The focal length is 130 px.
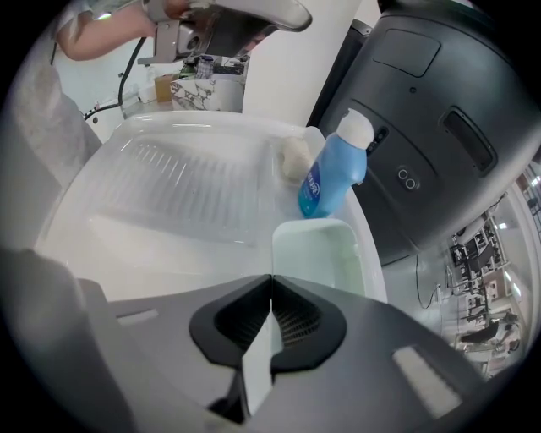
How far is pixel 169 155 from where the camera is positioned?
6.99 inches

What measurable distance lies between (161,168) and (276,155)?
194mm

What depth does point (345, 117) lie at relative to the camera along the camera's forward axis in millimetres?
79

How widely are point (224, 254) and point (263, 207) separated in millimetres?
74

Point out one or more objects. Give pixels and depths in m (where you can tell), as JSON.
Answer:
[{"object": "pale green dish", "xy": [317, 254]}, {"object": "blue bottle", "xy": [330, 173], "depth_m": 0.105}, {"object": "sponge", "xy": [295, 157], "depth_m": 0.174}, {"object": "ribbed drainboard", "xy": [168, 195], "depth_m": 0.151}]

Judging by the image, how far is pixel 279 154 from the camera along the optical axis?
0.20 m

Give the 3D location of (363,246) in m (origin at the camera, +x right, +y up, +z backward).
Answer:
(0.098, -0.036, -0.120)

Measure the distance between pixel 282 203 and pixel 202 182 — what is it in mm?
125

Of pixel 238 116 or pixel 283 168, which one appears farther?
pixel 238 116

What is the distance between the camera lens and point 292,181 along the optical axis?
179 mm

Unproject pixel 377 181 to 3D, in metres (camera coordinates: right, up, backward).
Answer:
(0.263, 0.081, -0.263)

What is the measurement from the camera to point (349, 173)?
93 mm

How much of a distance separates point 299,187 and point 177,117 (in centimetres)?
26.1

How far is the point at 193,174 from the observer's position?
17.8 cm

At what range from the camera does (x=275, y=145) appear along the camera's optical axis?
8.57 inches

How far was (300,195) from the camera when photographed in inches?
6.18

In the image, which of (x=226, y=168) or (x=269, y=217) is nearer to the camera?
(x=269, y=217)
